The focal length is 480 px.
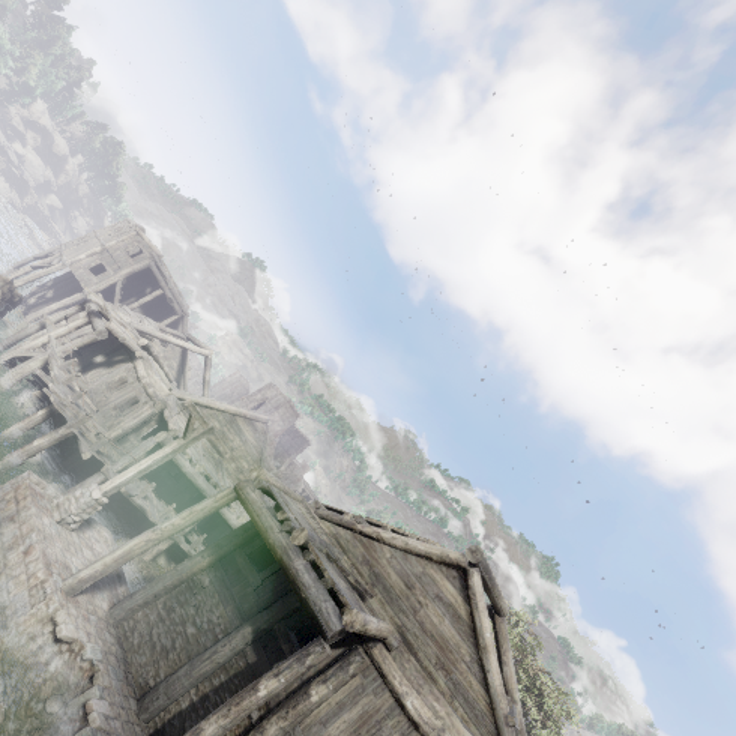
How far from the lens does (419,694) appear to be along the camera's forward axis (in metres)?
10.2

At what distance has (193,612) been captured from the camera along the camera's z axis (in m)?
12.1

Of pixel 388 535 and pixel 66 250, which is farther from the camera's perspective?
pixel 66 250

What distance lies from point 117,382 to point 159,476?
510 centimetres

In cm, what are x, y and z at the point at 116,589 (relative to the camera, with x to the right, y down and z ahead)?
(-741, 651, 1333)

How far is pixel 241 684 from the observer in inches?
423

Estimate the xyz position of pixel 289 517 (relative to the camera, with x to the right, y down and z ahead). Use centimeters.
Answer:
(-196, 367, 1140)

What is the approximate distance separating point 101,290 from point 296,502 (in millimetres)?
28284

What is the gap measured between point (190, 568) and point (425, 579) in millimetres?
6412

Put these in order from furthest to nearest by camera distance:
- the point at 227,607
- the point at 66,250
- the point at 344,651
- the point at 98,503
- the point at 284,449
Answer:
the point at 284,449 → the point at 66,250 → the point at 98,503 → the point at 227,607 → the point at 344,651

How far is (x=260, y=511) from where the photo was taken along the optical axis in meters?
11.3

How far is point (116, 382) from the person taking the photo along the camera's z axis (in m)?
22.3

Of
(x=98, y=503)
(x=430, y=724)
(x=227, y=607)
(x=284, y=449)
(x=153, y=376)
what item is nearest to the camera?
(x=430, y=724)

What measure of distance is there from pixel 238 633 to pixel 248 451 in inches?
518

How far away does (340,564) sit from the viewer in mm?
11969

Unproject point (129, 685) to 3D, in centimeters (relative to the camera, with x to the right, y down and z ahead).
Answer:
(-573, 763, 1078)

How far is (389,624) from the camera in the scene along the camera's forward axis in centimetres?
1129

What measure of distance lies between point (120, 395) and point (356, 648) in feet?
52.3

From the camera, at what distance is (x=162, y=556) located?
20.4 metres

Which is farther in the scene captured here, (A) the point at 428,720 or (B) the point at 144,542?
(B) the point at 144,542

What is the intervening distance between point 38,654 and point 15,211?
68.5m

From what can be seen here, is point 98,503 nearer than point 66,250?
Yes

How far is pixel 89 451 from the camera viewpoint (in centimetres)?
1615
